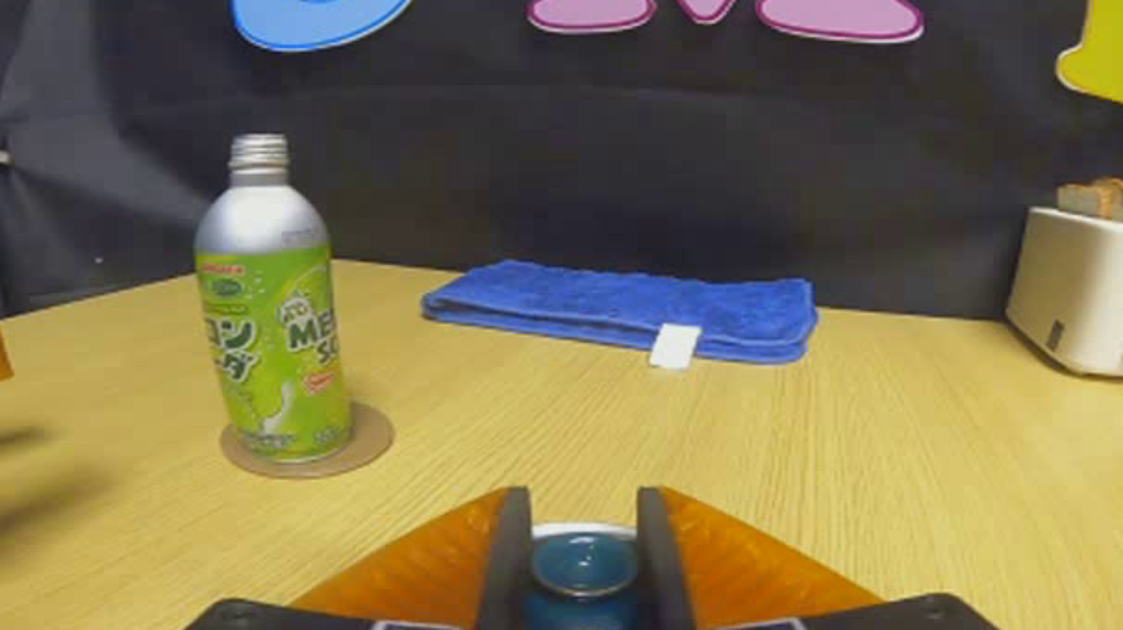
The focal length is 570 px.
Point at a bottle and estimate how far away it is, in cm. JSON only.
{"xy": [260, 247], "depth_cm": 20.4}
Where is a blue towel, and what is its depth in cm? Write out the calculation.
Pixel: (599, 306)
Edges: (423, 299), (813, 323)
Apparent size = √((813 − 423)² + (323 − 299)²) = 391 px
True size ≈ 35.2 cm
Distance from the camera = focal length × true size ÷ apparent size = 570 × 35.2 ÷ 391 = 51.3 cm
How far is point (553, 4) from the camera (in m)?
0.46
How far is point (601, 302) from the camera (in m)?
0.51
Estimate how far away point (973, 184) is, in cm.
43.5
